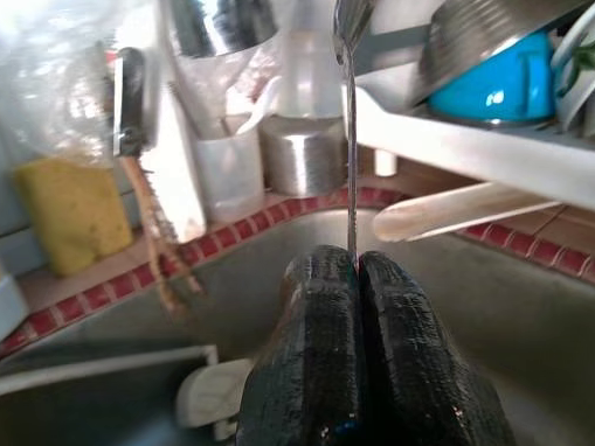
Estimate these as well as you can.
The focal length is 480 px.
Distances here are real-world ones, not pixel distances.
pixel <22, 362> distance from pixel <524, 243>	0.39 meters
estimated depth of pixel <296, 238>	0.47 meters
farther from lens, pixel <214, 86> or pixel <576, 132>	pixel <576, 132>
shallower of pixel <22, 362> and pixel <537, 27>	pixel <22, 362>
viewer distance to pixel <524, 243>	0.38 meters
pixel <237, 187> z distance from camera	0.44 meters
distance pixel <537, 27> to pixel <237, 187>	0.29 meters
